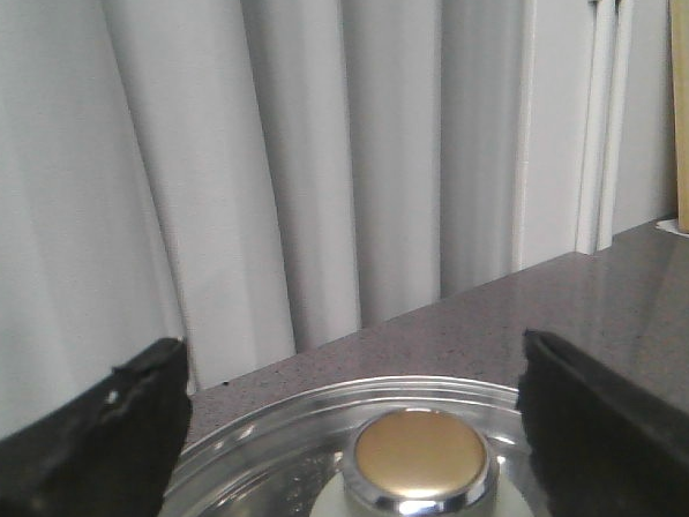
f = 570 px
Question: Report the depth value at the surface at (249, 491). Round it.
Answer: 27 centimetres

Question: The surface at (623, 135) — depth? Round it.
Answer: 82 centimetres

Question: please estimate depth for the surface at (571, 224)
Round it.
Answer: 83 centimetres

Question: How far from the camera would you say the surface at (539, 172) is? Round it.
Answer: 76 centimetres

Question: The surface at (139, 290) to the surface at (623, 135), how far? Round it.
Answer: 69 centimetres

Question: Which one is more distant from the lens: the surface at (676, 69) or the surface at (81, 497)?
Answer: the surface at (676, 69)

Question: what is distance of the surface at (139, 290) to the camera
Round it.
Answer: 50 centimetres

